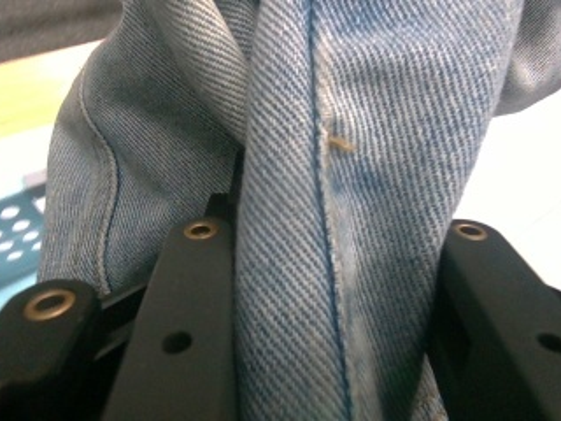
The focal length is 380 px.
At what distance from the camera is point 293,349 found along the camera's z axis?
6.4 centimetres

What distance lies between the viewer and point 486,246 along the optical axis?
0.075 metres

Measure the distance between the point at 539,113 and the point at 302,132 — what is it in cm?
53.8

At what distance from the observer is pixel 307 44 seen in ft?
0.222

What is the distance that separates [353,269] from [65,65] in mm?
402

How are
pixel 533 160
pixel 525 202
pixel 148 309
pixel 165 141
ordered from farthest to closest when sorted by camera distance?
pixel 533 160
pixel 525 202
pixel 165 141
pixel 148 309

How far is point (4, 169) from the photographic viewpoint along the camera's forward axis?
310 millimetres

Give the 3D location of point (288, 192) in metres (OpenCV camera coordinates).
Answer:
(0.001, -0.003, 0.067)

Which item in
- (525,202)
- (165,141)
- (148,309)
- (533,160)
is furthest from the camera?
(533,160)

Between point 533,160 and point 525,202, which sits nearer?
point 525,202

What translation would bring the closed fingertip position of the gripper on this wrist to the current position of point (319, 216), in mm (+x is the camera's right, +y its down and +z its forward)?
(0, 6, -41)

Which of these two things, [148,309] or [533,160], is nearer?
[148,309]

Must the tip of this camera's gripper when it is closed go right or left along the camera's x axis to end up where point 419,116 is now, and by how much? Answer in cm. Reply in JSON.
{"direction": "right", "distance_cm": 1.9}

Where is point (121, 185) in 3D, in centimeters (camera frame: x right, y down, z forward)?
(-4.2, -0.7, 10.1)

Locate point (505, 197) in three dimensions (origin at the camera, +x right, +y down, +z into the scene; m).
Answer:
(0.243, -0.014, 0.403)

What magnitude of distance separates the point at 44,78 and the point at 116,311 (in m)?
0.374

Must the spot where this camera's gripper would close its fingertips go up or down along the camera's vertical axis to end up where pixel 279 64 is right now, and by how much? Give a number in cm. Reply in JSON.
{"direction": "up", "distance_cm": 2.1}

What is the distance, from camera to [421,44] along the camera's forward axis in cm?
6.8

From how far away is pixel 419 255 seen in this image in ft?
0.237

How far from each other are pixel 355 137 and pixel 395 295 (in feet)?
0.102

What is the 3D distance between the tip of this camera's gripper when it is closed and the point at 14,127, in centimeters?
33.0

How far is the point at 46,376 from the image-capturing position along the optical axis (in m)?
0.049

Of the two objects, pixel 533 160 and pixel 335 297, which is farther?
pixel 533 160

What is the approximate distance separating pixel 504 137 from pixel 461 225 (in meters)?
0.435

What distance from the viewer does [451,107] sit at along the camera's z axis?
0.070 metres

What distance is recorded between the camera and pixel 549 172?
435 millimetres

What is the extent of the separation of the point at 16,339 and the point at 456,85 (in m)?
0.082
